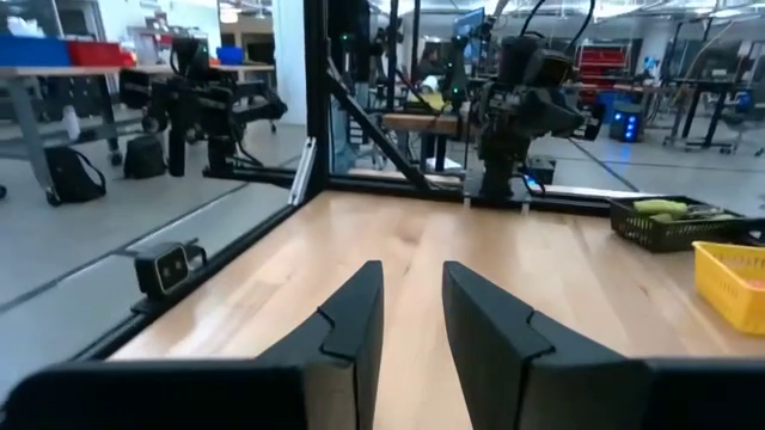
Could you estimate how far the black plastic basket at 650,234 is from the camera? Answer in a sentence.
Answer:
The camera's distance to the black plastic basket at 650,234 comes out to 22.4 in.
